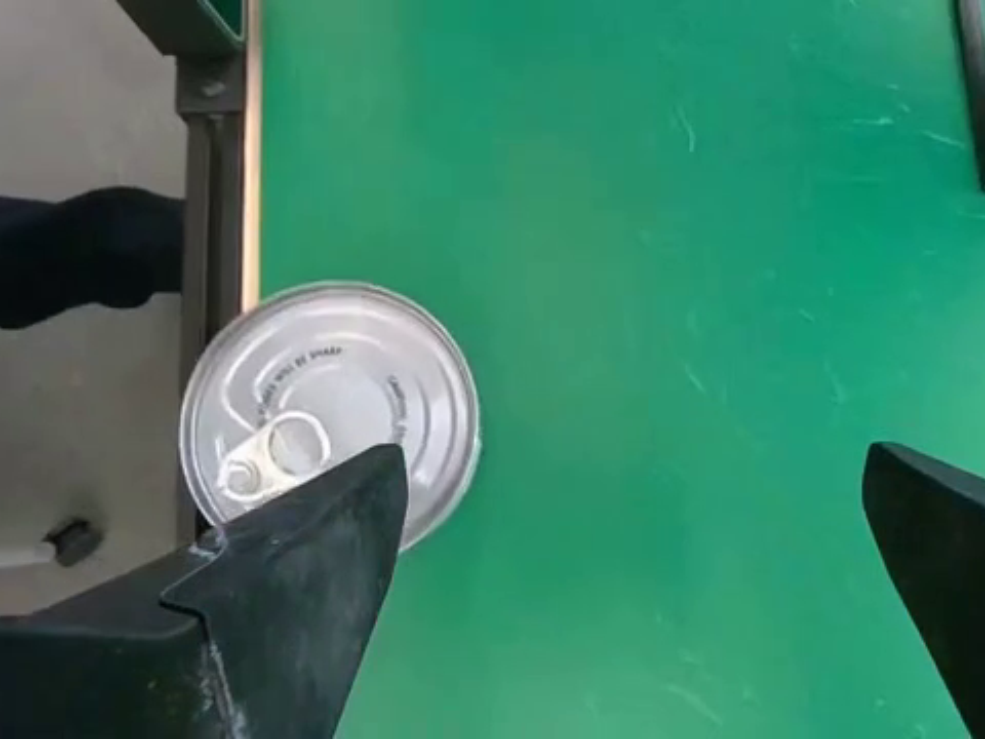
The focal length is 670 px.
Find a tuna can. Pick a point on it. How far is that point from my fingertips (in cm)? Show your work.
Where the fingertips would meet: pixel (654, 485), depth ≈ 10.9 cm
Tuna can: pixel (333, 376), depth ≈ 20.6 cm
Forward = object depth − fingertip depth = 20.6 − 10.9 = 9.7 cm
Right of the fingertips ≈ -9.0 cm
Down from the fingertips ≈ -1.7 cm
Total distance = √(forward² + right² + down²) = √(9.7² + (-9.0)² + (-1.7)²) = 13.3 cm
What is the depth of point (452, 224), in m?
0.251
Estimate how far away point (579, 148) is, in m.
0.259
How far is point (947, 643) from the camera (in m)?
0.088
